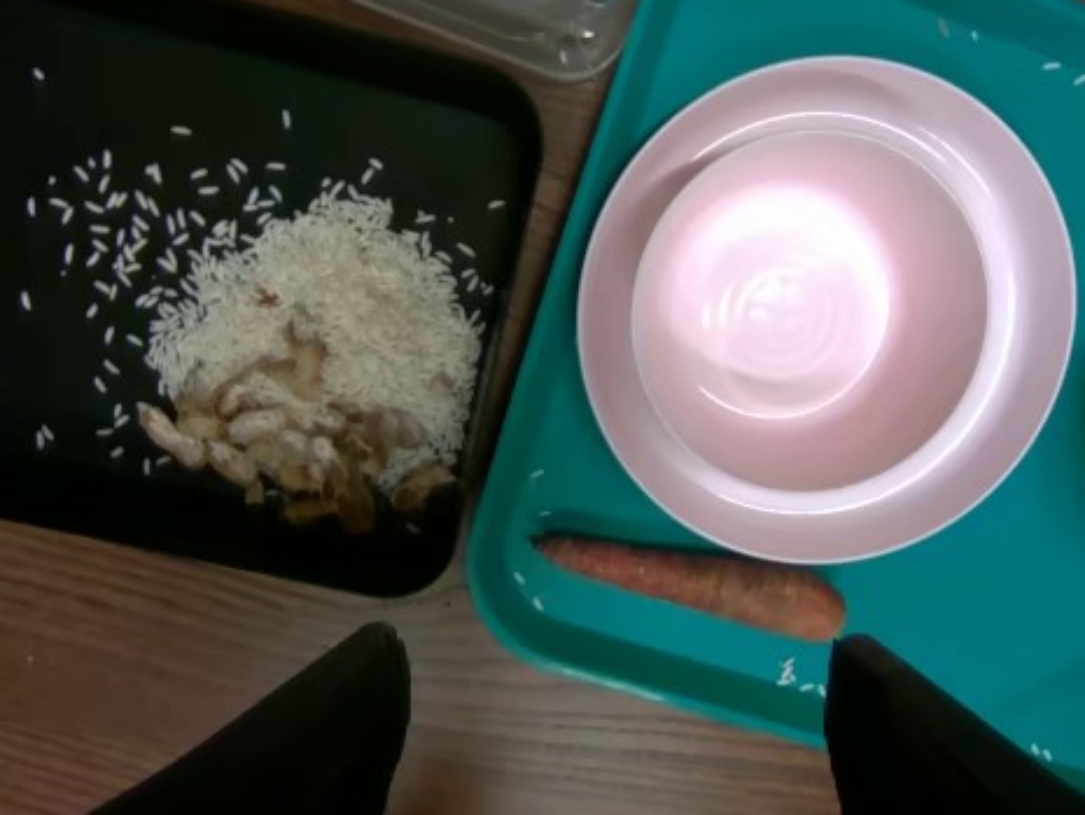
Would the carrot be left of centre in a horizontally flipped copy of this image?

Yes.

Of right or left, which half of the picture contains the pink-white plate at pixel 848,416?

Right.

